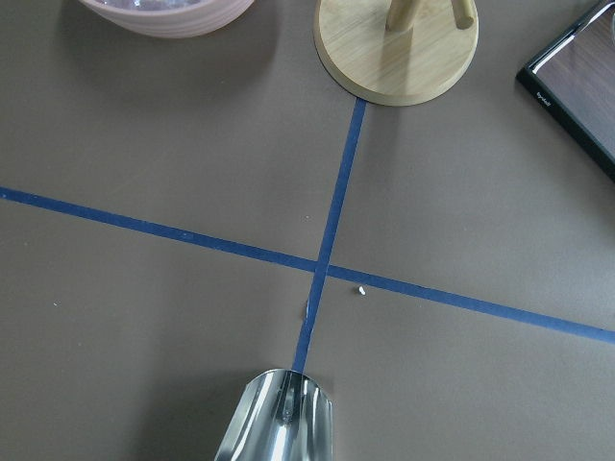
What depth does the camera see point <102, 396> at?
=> 37.1 centimetres.
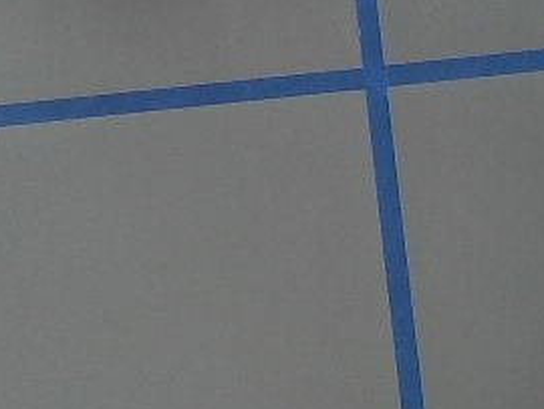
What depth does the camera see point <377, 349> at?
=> 40.5 centimetres.
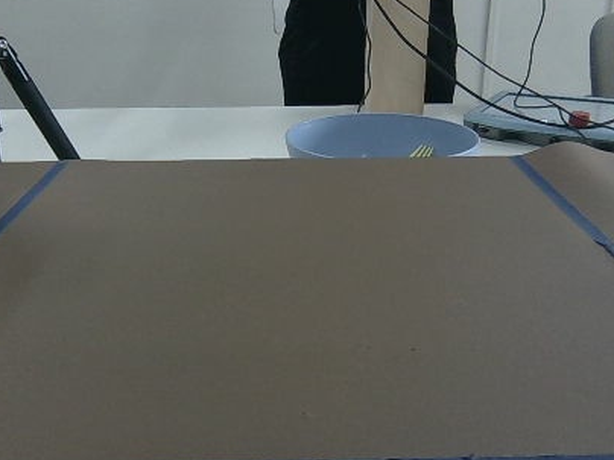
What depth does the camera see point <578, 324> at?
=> 36.0 centimetres.
